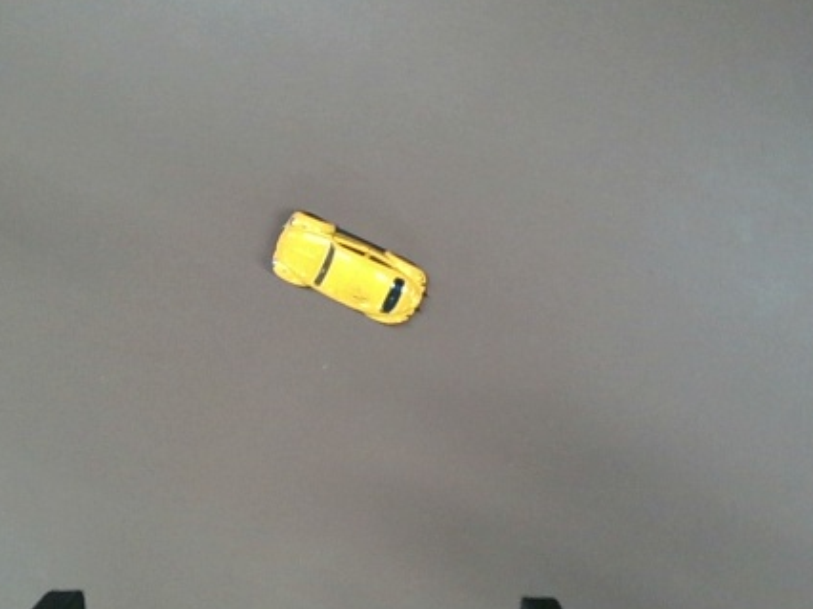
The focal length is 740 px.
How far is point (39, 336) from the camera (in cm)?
55.6
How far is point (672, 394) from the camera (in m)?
0.533
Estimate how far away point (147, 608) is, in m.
0.611
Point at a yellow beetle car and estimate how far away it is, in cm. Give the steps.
Position in the image: (321, 258)
Edges: (278, 238), (421, 302)
Apparent size = sqrt((421 - 278)^2 + (302 - 238)^2) = 157 px
True size ≈ 10.7 cm
Distance = focal length * true size / apparent size = 740 * 10.7 / 157 = 50.4 cm
